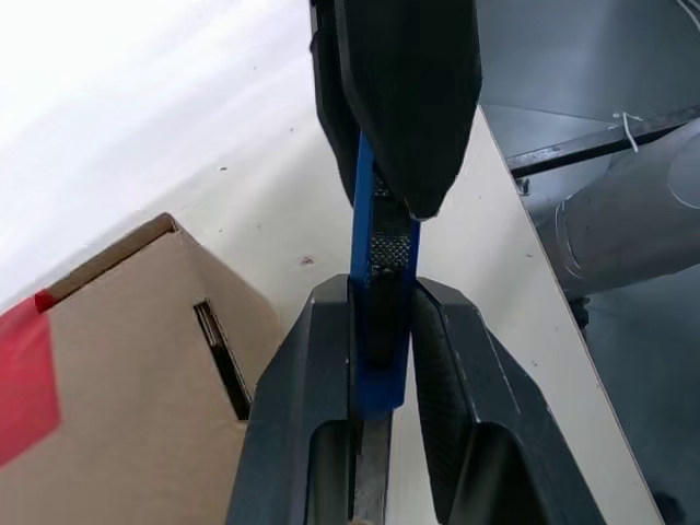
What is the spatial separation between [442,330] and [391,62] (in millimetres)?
49

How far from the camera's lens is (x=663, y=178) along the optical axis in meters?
0.292

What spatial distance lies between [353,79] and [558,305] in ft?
0.433

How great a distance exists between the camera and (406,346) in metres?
0.094

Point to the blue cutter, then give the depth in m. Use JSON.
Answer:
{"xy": [377, 257], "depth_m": 0.091}

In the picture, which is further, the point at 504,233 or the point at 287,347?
the point at 504,233

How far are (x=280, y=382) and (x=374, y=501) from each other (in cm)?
5.1

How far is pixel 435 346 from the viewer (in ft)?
0.235

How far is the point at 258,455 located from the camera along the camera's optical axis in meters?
0.058

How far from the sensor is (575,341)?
0.161 meters

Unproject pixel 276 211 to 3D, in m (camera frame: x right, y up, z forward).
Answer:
(-0.037, 0.027, 0.222)

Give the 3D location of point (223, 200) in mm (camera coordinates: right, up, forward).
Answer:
(-66, 34, 231)

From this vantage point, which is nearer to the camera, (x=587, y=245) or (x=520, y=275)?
(x=520, y=275)

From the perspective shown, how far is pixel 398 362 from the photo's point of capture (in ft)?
0.313

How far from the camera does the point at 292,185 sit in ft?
0.740

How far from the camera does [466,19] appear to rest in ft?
0.265

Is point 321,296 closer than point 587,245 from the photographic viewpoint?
Yes
